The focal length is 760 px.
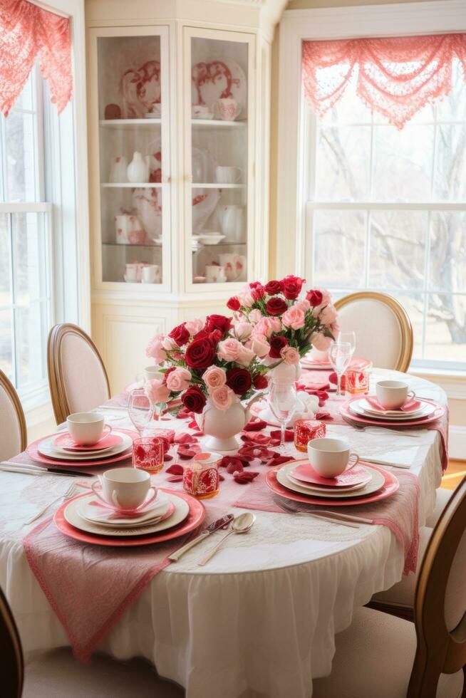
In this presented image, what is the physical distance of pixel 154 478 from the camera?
1.74 meters

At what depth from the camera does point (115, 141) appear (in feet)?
12.3

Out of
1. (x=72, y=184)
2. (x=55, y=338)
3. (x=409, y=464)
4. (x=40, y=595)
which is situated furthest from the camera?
(x=72, y=184)

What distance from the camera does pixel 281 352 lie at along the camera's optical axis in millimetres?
2115

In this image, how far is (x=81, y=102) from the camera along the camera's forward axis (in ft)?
11.6

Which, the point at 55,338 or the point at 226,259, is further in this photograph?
the point at 226,259

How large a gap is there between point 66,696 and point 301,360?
1724mm

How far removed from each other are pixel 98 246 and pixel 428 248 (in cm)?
174

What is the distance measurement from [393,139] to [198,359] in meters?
2.69

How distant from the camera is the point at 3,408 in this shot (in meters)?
2.11

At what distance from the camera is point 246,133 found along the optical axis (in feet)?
12.5

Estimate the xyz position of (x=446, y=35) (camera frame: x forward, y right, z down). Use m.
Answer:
(3.73, 1.05, -1.54)

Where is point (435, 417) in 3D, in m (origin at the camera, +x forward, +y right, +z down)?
(2.21, 0.59, 0.20)

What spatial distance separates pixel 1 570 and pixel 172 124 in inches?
105

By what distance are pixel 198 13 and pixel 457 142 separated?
4.84 feet

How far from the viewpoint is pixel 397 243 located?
4.12 metres

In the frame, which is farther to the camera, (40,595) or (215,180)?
(215,180)

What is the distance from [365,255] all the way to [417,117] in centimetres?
77

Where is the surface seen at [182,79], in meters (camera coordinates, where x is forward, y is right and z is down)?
(3.58, -0.24, -1.27)

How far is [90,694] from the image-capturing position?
1.36 metres

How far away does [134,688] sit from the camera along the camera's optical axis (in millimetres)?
1388

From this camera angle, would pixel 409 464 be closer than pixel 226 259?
Yes

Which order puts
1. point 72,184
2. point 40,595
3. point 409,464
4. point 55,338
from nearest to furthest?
point 40,595 < point 409,464 < point 55,338 < point 72,184
